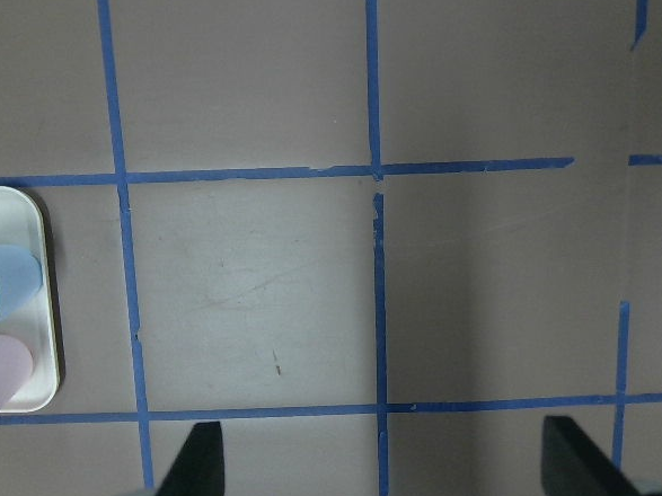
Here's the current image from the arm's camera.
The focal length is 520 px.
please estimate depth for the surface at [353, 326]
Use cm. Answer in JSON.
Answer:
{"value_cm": 52}
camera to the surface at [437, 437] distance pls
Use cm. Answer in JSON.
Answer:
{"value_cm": 54}
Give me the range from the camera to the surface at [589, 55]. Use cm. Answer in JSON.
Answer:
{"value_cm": 47}
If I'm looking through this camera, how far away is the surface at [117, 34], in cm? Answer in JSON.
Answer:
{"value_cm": 47}
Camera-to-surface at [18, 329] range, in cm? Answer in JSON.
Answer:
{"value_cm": 52}
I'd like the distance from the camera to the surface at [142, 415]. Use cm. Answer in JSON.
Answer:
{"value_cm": 54}
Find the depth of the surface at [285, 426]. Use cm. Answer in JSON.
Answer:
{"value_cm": 54}
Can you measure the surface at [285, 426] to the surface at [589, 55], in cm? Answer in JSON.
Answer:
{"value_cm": 46}
